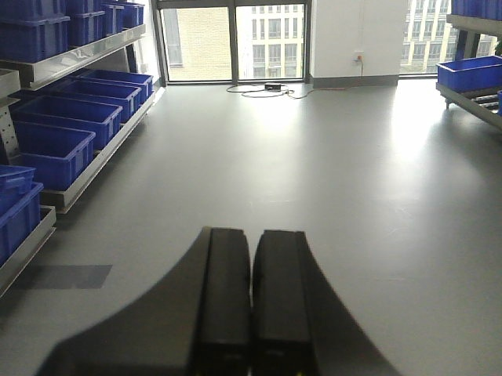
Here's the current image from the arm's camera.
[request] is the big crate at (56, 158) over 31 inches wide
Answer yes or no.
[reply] No
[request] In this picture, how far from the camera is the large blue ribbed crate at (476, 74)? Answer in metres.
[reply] 2.951 metres from the camera.
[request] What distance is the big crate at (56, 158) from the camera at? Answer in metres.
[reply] Looks like 1.607 metres.
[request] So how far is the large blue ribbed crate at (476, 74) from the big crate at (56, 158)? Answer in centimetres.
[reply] My estimate is 295.1 centimetres.
